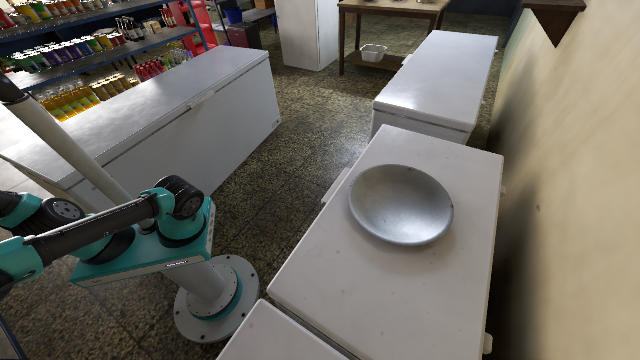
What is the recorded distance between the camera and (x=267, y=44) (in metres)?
5.086

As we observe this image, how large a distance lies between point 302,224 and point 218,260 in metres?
0.672

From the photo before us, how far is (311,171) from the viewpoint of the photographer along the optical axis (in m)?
2.348

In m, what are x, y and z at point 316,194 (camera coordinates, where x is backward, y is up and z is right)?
(-2.141, -0.133, -0.032)

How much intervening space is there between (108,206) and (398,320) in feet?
5.483

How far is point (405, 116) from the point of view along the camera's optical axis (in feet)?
5.002

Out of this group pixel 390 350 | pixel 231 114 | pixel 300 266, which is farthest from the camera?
pixel 231 114

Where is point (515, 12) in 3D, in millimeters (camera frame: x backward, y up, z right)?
(-4645, 3323, 3878)

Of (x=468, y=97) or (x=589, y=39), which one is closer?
(x=589, y=39)

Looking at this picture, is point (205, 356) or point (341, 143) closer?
point (205, 356)

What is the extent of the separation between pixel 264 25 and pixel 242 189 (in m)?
5.749

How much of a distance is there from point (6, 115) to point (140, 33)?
10.305 ft

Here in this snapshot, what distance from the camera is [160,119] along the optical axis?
153.4 cm

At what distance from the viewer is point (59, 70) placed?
184.3 cm

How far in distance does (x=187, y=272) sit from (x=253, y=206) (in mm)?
967

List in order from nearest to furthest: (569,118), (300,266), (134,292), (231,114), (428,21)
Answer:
(300,266)
(569,118)
(134,292)
(231,114)
(428,21)

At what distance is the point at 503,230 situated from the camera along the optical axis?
47.14 inches

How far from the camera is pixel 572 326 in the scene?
57.7 centimetres

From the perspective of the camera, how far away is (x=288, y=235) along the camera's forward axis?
1.866 m

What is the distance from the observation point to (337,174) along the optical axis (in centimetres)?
230.3

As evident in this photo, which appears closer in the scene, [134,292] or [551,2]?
[551,2]

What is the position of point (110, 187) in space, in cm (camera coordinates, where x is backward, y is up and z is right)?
(-79.7, -2.6, -71.3)

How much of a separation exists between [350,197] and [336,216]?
97 millimetres
